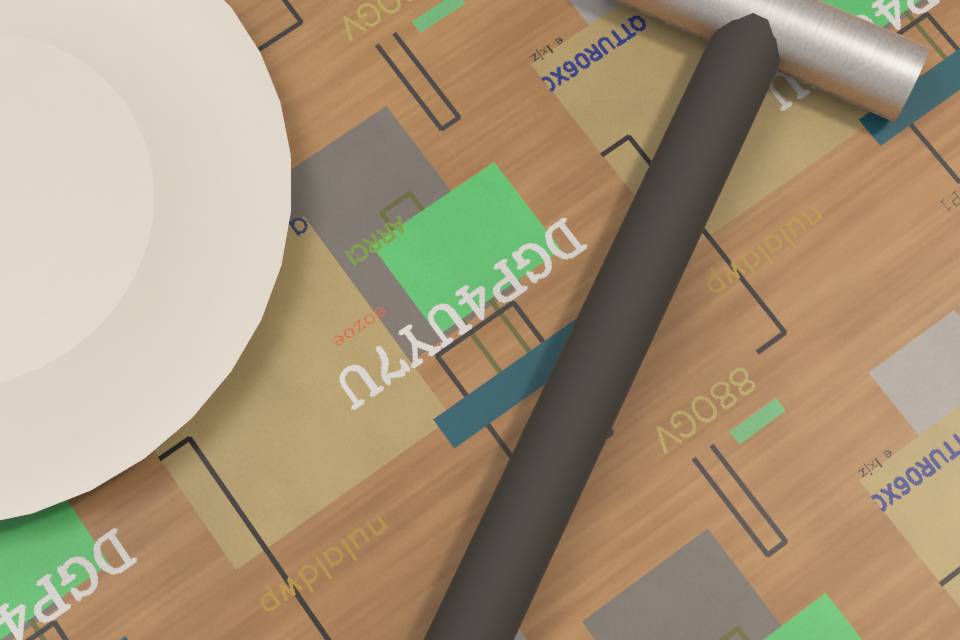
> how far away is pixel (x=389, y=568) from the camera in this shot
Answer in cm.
52.6 centimeters
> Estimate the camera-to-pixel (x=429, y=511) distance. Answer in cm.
53.1 centimeters
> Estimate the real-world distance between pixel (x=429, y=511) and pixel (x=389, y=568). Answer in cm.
2.2 centimeters
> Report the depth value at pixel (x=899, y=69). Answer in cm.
54.3 centimeters
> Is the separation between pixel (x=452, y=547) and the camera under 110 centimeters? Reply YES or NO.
YES
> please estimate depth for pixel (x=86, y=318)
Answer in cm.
54.2 centimeters
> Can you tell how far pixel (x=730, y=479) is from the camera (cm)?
53.4 centimeters
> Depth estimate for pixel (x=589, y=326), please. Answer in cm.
52.3 centimeters
